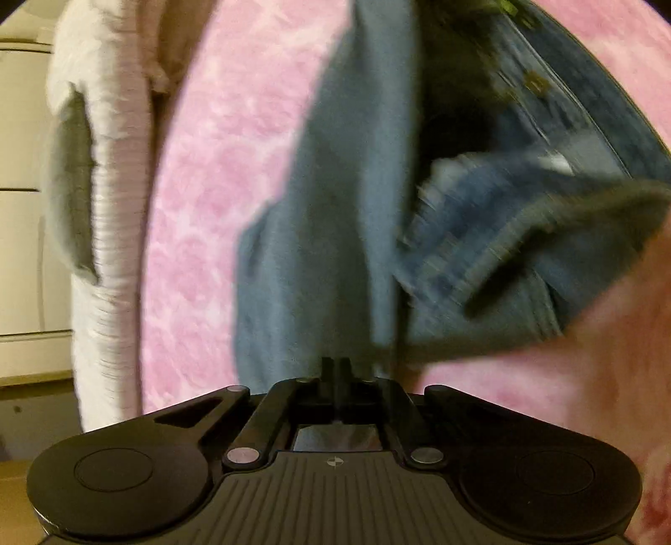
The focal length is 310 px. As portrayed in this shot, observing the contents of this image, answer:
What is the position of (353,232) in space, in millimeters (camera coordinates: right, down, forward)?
(15, -37, 189)

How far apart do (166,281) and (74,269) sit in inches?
9.43

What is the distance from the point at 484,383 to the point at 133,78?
62.6 cm

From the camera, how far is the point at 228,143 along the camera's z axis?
321 mm

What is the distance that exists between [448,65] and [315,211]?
0.142 meters

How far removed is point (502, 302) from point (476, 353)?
0.122 ft

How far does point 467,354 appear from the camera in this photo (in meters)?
0.169

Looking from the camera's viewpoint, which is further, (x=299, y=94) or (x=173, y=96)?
(x=173, y=96)

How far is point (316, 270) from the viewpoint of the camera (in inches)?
7.65

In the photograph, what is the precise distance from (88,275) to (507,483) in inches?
24.96

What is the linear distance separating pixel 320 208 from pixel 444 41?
0.157 m

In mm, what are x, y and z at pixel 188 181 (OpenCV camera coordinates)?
(-192, -152, 380)

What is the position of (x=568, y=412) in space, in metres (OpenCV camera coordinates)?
(0.147, 0.074, 0.141)

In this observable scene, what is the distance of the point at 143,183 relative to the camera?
44.7 centimetres

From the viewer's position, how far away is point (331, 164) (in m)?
0.187

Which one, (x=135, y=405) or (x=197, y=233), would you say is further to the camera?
(x=135, y=405)

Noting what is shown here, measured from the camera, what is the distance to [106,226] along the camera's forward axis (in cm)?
43.0

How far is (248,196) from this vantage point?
301 mm

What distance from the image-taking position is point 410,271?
163mm

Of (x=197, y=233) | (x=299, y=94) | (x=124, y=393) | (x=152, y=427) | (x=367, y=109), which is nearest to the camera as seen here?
(x=152, y=427)

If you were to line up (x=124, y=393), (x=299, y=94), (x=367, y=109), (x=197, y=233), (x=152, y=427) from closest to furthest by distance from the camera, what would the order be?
1. (x=152, y=427)
2. (x=367, y=109)
3. (x=299, y=94)
4. (x=197, y=233)
5. (x=124, y=393)

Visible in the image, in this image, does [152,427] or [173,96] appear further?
[173,96]

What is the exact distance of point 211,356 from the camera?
1.185ft
